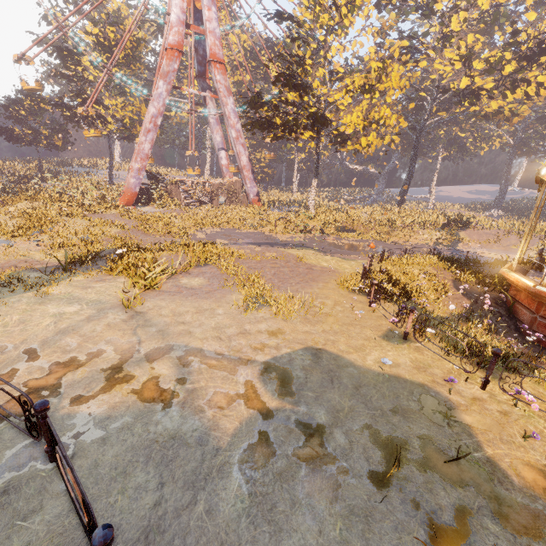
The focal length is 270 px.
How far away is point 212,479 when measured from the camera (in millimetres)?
3666

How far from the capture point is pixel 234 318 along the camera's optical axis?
7816 millimetres

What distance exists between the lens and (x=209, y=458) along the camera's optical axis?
3.95 metres

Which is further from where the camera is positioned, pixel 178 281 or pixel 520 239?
pixel 520 239

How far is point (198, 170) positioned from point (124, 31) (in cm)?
1976

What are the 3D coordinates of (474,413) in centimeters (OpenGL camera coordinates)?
(382, -266, -517)

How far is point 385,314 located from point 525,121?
58475 millimetres

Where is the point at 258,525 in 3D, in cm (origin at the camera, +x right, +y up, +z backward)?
(-18, -298, -322)

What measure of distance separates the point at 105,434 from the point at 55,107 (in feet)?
155

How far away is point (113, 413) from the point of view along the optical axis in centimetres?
455

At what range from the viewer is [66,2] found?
180 ft

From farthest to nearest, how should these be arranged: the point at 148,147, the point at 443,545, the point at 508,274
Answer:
1. the point at 148,147
2. the point at 508,274
3. the point at 443,545

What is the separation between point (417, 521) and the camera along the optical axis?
11.1ft

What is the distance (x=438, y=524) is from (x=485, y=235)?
96.5ft

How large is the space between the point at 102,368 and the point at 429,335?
312 inches

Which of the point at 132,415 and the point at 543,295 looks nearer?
the point at 132,415

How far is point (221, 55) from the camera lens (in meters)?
28.9

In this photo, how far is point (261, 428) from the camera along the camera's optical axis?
14.7 feet

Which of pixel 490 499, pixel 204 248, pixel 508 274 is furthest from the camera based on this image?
pixel 204 248

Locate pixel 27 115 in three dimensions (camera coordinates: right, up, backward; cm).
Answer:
(-3549, 2277, -3950)

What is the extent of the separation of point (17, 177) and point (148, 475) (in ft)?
165

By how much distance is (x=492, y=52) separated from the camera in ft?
89.3
